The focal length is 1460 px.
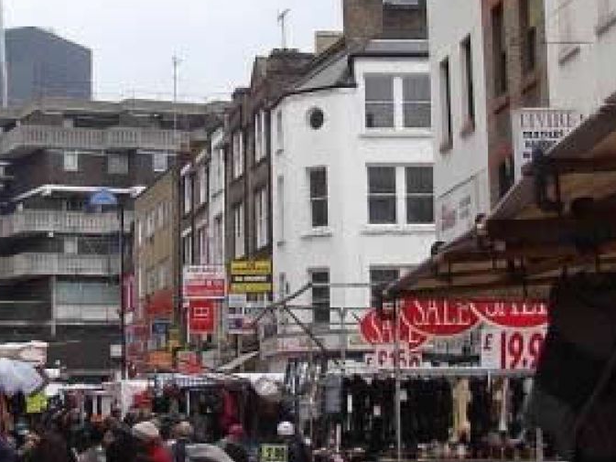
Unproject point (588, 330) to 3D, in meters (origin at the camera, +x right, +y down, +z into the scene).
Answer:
(1.16, 0.41, 6.13)

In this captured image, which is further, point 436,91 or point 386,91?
point 386,91

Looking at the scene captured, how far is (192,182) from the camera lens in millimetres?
58712

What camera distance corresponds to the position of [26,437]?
49.5 feet

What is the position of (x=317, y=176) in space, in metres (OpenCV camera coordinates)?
(0.25, -1.54, 41.10)

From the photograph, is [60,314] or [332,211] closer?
[332,211]

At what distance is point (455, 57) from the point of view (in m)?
26.7

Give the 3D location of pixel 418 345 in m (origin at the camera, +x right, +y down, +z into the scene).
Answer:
(1.24, 1.29, 16.55)

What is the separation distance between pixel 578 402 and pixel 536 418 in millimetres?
375

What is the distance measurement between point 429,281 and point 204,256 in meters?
47.7

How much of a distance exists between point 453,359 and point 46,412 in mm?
9386

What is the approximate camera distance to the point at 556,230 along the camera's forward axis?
545 cm

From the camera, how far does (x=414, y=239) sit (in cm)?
3980

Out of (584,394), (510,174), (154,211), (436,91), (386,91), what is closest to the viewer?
(584,394)

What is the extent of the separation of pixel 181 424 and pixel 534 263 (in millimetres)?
8522

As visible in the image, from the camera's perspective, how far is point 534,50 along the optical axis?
74.0 ft

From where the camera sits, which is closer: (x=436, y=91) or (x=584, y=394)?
(x=584, y=394)

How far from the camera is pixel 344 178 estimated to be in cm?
4042

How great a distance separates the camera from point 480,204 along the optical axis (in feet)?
79.6

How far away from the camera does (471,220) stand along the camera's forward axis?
23.2 metres

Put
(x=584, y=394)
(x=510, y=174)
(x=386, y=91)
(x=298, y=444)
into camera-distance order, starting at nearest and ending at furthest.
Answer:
(x=584, y=394), (x=298, y=444), (x=510, y=174), (x=386, y=91)

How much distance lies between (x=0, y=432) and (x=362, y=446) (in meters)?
3.62

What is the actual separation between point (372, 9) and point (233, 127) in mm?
9636
